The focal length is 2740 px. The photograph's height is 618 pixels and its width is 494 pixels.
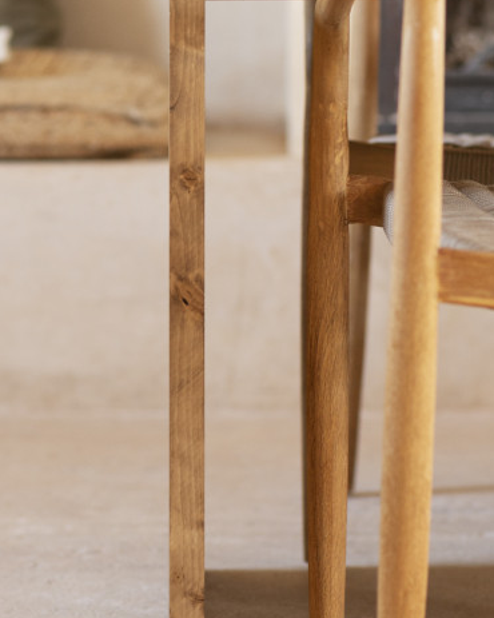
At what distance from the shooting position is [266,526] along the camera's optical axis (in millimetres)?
3008

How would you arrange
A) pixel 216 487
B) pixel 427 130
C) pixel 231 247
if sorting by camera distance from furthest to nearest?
1. pixel 231 247
2. pixel 216 487
3. pixel 427 130

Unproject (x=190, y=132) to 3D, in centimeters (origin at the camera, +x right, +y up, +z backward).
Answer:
(-4, 14, -216)

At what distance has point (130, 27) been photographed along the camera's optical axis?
5072 millimetres

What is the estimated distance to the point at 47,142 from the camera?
3.95m

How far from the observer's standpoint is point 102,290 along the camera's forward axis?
3928 mm

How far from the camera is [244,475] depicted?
339 centimetres

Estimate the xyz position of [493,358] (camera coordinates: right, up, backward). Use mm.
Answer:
(354, -71, -3949)

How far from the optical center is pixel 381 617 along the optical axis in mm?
1830

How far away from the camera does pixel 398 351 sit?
1.80 m

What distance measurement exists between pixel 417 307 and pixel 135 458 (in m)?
1.77

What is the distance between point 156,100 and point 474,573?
5.40ft

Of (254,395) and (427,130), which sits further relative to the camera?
(254,395)

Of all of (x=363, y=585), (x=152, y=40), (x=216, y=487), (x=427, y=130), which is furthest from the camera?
(x=152, y=40)

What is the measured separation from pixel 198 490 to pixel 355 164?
0.41m

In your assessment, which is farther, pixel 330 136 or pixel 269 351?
pixel 269 351

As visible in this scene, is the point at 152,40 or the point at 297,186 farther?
the point at 152,40

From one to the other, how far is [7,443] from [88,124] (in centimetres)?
56

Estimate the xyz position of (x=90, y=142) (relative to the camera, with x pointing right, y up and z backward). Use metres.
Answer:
(-0.23, 0.24, -3.97)

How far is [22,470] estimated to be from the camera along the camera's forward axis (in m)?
3.42

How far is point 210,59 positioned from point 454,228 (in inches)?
125

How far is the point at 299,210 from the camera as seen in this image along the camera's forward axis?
3898mm

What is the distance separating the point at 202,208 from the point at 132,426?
5.53 feet
